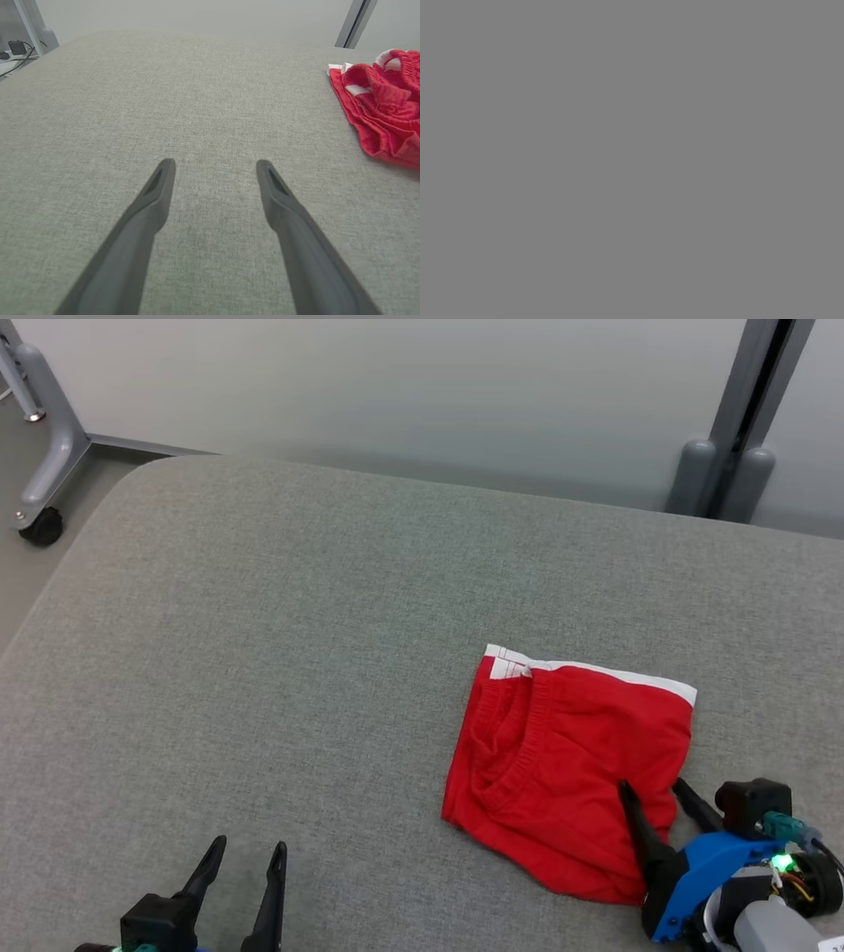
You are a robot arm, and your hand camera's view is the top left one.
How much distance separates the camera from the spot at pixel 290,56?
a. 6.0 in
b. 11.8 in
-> b
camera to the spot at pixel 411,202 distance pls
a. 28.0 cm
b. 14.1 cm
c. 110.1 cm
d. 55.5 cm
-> b
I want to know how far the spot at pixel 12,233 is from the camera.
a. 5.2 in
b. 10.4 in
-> a
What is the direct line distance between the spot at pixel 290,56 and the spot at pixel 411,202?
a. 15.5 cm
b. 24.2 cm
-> b
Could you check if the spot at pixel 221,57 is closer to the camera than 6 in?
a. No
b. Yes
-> a
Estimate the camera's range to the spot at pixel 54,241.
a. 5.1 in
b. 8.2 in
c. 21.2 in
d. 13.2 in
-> a
